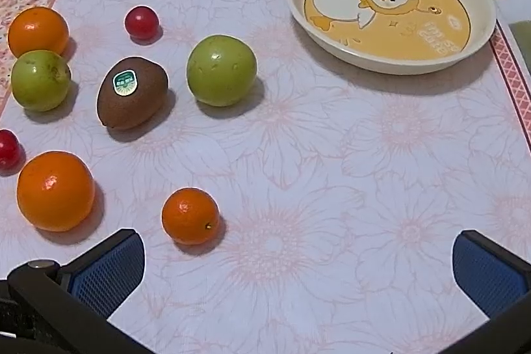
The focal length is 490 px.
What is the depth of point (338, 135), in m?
0.371
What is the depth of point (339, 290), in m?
0.293
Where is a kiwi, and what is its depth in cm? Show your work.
Position in the image: (134, 90)
Endpoints: (115, 129), (149, 60)
Size in pixels = sqrt((149 - 115)^2 + (129 - 60)^2) = 77 px
True size: about 5.9 cm
Depth = focal length * true size / size in pixels = 490 * 5.9 / 77 = 37.5 cm
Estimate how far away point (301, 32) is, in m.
0.445
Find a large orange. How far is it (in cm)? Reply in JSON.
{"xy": [54, 184], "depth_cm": 29.2}
